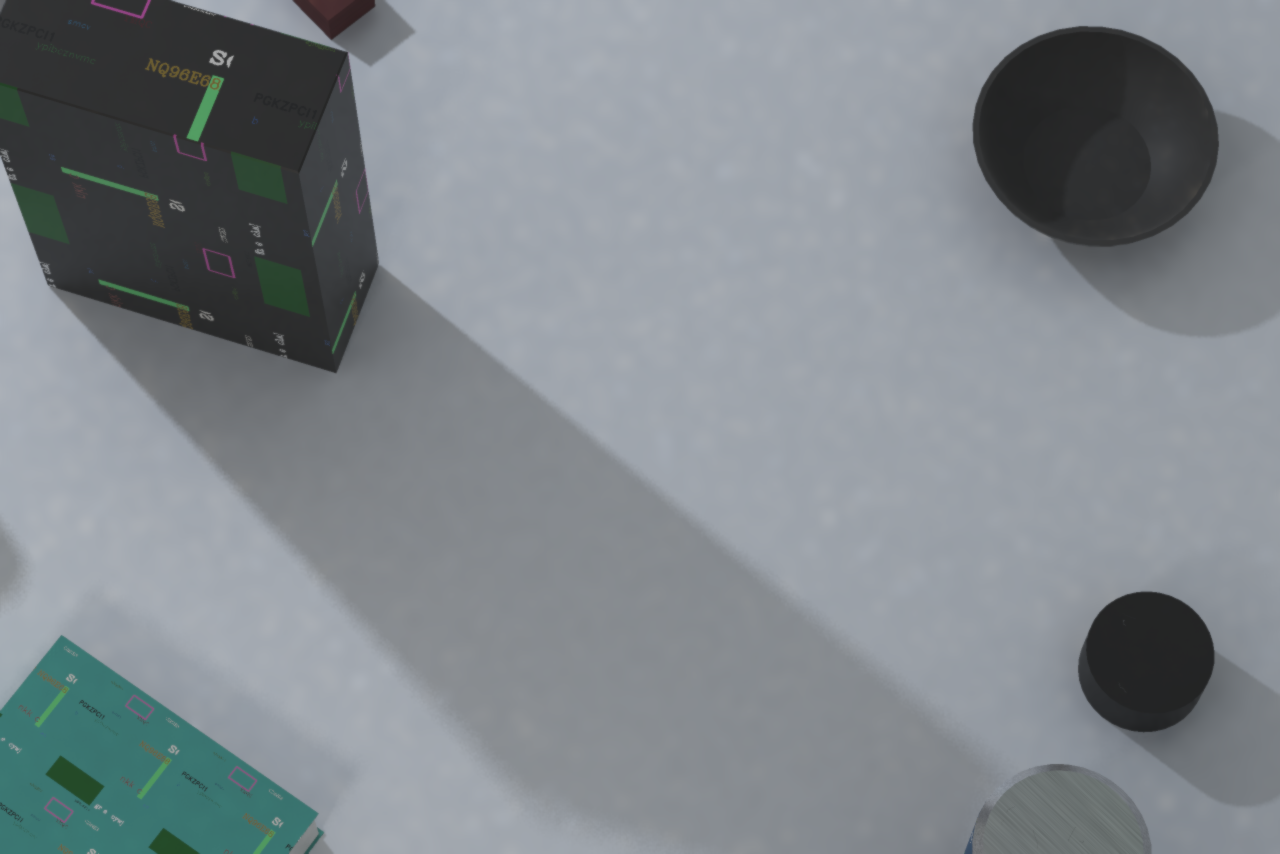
how far the bowl at pixel (1095, 136) from the box at pixel (190, 169)
Measure in centimeters. -> 46
How far is point (990, 150) located from the cap at pixel (1146, 661), in centimeters? -> 26
What's the depth to point (151, 217), in centimeters? -> 148
What is the direct line distance between point (115, 592) and point (151, 217), in centimeters? -> 18
Report the depth value at the box at pixel (190, 169). Measure in centimeters. -> 142
At what distance from the camera does the bowl at pixel (1095, 136) appear, in centimeters? -> 163
Say how far point (1104, 83) is from point (1180, 343). Measure in centimeters. -> 14
Estimate, in the real 3D scene, the distance from point (996, 846) to point (1105, 793). Measure in centimeters. -> 5
